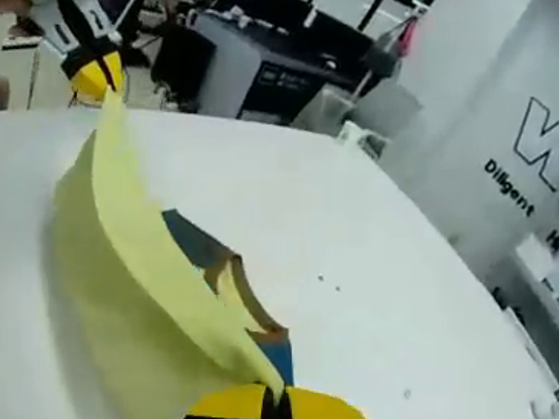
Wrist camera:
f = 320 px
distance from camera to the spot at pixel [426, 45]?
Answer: 215 cm.
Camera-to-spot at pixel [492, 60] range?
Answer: 182 cm.
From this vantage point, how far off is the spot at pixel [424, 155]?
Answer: 239 cm.
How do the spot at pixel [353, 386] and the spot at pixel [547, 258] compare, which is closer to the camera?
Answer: The spot at pixel [353, 386].
